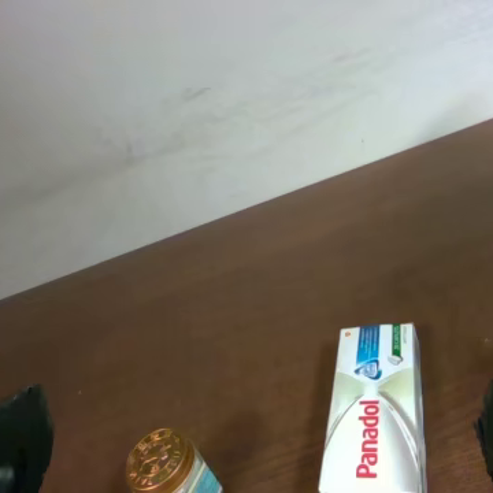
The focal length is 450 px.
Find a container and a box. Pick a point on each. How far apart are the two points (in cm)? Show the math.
Container: pixel (166, 467), depth ≈ 22.9 cm
Box: pixel (373, 451), depth ≈ 23.3 cm
Gap across the image ≈ 10.8 cm
Depth gap = 23.3 - 22.9 = 0.4 cm
Total distance = sqrt(gap across the image^2 + depth gap^2) = sqrt(10.8^2 + 0.4^2) = 10.8 cm
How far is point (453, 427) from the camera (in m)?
0.257
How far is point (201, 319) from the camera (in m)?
0.439
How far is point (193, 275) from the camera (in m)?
0.520
